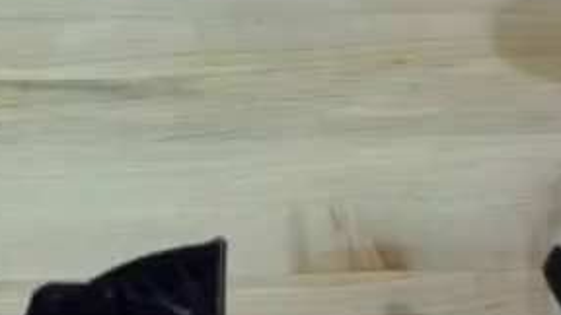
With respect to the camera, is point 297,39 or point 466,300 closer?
point 466,300

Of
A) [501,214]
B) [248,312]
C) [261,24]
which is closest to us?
[248,312]

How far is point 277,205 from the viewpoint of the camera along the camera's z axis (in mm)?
465

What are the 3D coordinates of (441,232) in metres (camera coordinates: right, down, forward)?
(0.104, 0.049, 0.468)

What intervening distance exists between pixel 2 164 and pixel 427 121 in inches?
11.28

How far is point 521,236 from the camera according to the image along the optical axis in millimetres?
472

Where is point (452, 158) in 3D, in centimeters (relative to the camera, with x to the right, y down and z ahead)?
(11.5, 0.1, 48.6)

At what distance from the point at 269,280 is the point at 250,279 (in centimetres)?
1.2

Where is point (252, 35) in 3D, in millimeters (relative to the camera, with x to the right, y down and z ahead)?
(-20, -85, 503)

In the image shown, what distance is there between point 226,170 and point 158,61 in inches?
3.63

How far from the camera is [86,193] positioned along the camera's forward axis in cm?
45.7

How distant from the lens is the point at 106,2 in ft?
1.649

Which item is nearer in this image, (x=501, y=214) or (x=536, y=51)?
(x=501, y=214)

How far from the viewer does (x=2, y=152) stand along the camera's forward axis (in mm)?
461

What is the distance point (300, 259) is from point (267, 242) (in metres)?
0.024

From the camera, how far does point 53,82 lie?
480 millimetres

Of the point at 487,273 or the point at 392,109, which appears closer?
the point at 487,273

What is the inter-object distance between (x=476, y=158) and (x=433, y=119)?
3.9 cm

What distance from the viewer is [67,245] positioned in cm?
44.5

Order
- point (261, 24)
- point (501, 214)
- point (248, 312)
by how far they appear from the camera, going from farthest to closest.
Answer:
point (261, 24), point (501, 214), point (248, 312)

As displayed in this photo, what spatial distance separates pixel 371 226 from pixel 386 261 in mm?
25

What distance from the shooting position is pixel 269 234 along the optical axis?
458 mm

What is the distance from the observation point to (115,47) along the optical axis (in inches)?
19.38
